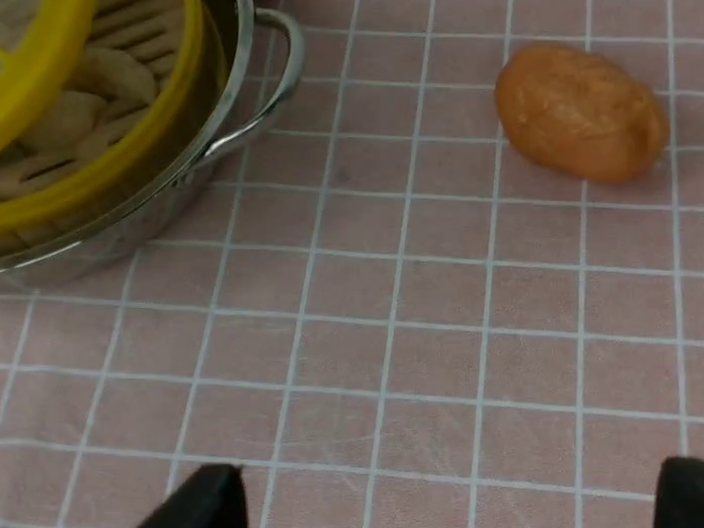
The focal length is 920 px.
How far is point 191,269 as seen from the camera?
507 millimetres

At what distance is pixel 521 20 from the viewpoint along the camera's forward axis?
0.56 m

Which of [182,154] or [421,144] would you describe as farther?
[421,144]

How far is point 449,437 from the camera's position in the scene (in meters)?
0.44

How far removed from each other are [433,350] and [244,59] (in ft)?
0.58

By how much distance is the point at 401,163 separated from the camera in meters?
0.52

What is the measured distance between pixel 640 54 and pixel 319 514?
1.055ft

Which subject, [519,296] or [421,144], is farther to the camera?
[421,144]

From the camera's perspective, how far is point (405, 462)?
438 mm

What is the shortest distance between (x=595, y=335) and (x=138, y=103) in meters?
0.26

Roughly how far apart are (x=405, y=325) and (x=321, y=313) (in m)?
0.04

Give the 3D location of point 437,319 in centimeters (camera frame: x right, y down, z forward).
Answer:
(4.4, 2.9, 47.2)

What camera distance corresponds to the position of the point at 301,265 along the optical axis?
499mm

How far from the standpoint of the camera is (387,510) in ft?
1.40

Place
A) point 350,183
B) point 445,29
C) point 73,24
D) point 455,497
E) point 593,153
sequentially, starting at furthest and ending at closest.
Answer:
point 445,29 > point 350,183 > point 593,153 > point 455,497 > point 73,24

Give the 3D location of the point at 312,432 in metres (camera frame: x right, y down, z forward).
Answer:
(-0.019, 0.083, 0.452)

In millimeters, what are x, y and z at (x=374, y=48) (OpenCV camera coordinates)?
(14, -132, 566)

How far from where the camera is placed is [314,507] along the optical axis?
1.423 ft

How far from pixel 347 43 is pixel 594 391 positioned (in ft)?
0.87

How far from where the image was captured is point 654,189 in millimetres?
491

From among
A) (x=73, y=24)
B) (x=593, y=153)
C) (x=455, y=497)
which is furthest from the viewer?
(x=593, y=153)

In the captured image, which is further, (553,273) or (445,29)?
(445,29)

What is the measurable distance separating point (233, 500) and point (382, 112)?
44.8cm
